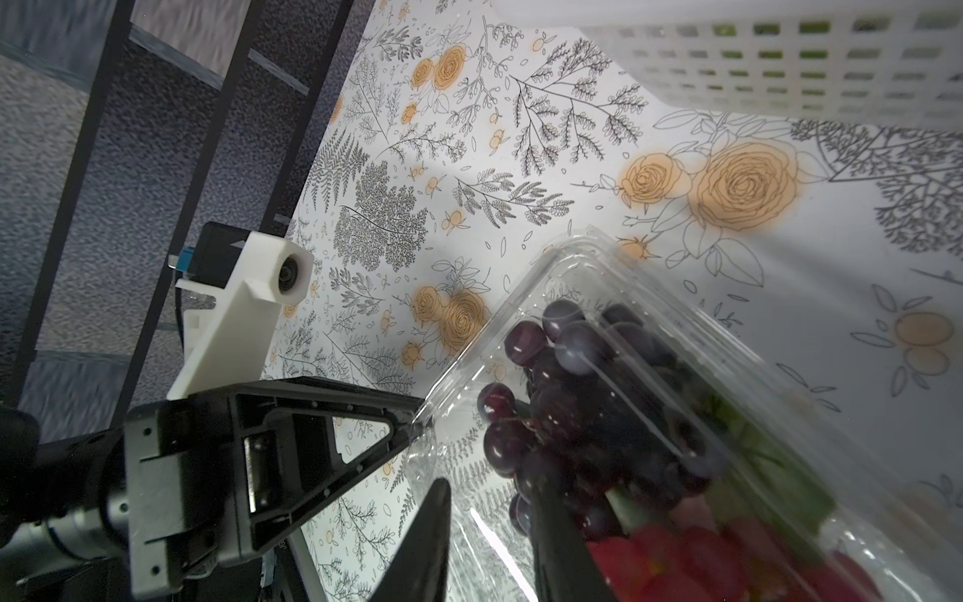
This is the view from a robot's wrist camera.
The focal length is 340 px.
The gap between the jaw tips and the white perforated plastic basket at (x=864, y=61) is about 15.7 cm.
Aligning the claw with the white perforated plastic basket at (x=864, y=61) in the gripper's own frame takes 10.7 cm to the right and 10.3 cm up.
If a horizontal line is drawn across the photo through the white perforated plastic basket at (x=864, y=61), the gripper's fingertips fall below it.
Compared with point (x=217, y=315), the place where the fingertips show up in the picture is lower.
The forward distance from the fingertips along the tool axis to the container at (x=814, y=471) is 2.4 cm.
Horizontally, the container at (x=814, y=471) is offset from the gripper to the right.
